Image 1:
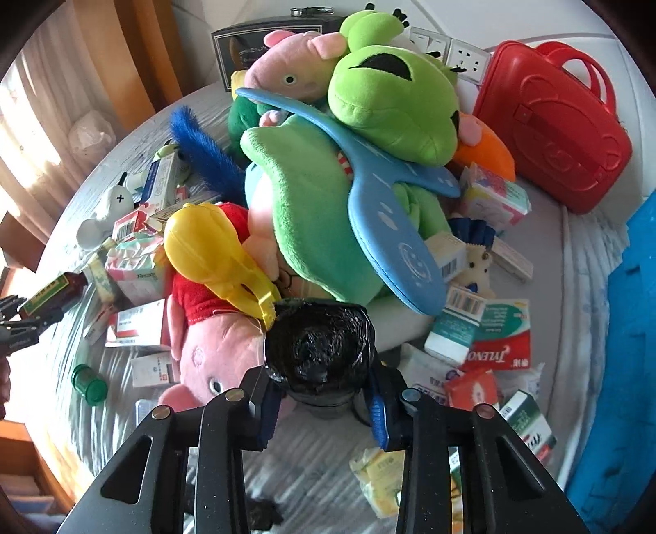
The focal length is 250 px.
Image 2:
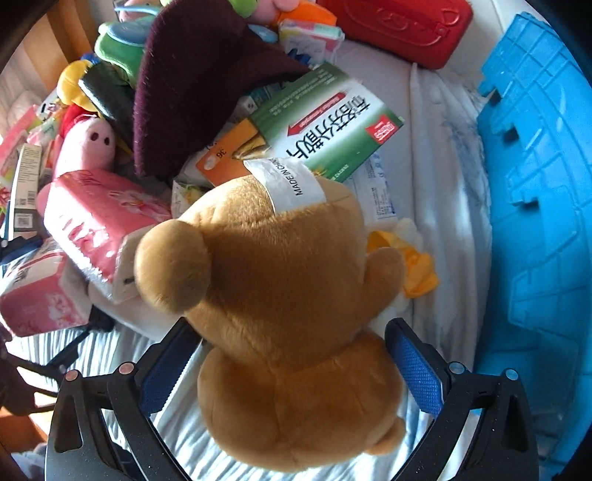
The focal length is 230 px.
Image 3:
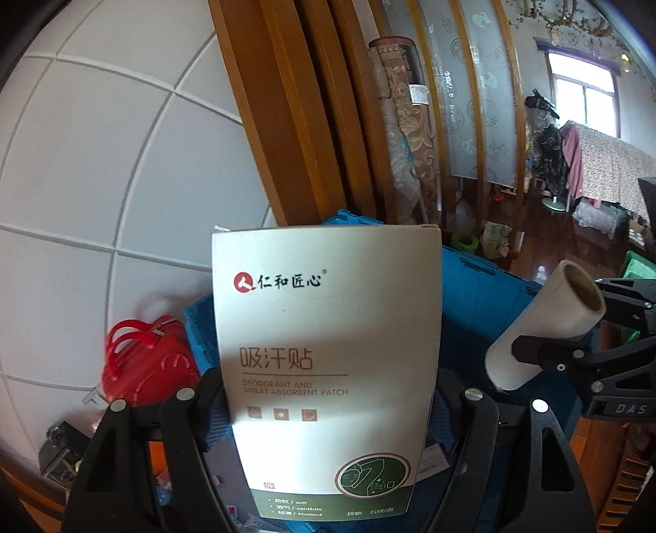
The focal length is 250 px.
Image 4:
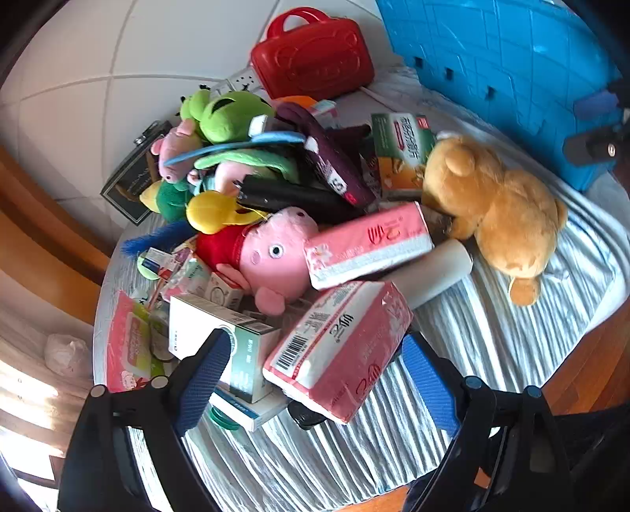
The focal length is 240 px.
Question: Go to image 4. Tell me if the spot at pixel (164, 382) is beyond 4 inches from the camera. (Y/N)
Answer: N

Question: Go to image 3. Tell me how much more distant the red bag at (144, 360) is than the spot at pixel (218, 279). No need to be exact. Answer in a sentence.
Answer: From the viewpoint, the red bag at (144, 360) is farther than the spot at pixel (218, 279) by approximately 14 inches.

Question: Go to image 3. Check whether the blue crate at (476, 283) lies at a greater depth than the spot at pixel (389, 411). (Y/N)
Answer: Y

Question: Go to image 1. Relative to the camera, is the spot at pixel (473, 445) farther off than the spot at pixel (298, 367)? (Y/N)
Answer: N

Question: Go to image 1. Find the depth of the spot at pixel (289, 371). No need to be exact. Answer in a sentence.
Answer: Relative to the camera, the spot at pixel (289, 371) sits at a depth of 3 inches.

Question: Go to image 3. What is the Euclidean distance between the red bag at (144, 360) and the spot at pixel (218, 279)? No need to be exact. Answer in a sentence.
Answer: The vector from the red bag at (144, 360) to the spot at pixel (218, 279) has a length of 22 inches.

